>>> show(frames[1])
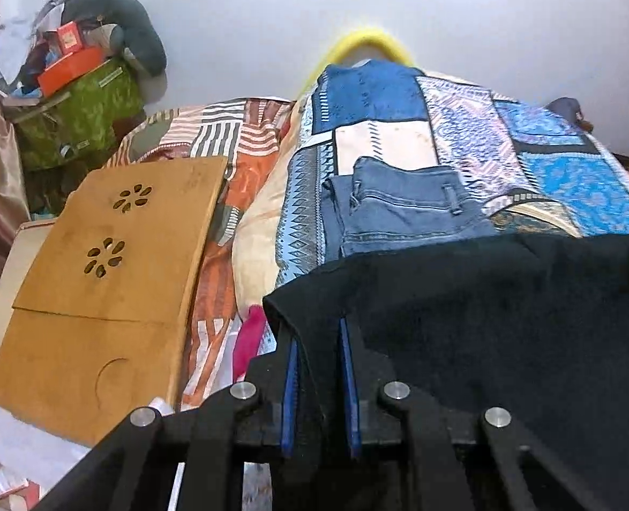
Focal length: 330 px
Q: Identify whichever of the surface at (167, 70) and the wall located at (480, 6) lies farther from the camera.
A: surface at (167, 70)
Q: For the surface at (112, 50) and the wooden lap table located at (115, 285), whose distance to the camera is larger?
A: surface at (112, 50)
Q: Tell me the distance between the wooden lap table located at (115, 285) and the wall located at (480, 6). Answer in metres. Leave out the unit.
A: 1.551
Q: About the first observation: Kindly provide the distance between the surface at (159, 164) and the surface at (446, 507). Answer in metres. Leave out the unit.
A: 0.665
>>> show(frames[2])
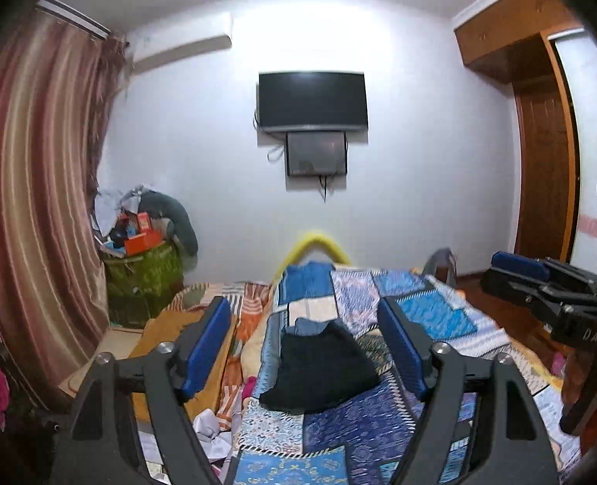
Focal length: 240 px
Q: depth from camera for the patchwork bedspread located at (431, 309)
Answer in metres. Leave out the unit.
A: 0.692
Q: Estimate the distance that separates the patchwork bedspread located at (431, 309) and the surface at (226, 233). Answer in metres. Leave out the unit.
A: 1.395
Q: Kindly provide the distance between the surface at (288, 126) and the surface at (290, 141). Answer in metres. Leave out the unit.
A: 0.101
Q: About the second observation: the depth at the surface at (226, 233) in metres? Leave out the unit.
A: 1.660
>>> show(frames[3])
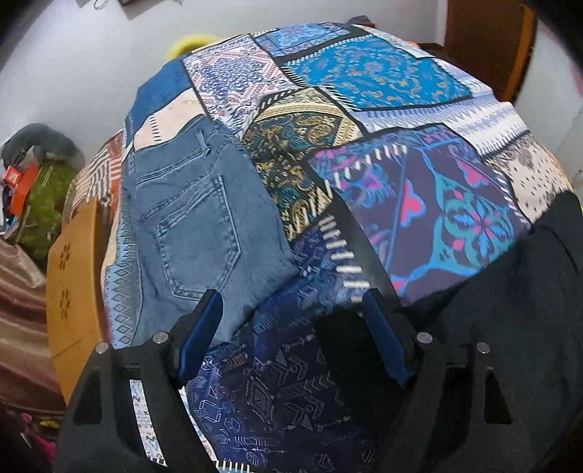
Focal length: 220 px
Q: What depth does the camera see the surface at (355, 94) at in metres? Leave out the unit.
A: 0.234
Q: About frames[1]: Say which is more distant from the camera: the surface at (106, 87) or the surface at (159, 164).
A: surface at (106, 87)
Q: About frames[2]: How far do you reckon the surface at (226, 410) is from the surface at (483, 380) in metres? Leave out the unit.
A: 0.618
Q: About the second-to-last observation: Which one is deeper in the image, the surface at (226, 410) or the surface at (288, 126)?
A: surface at (288, 126)
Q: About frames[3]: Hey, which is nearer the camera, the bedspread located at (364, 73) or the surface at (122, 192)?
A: bedspread located at (364, 73)
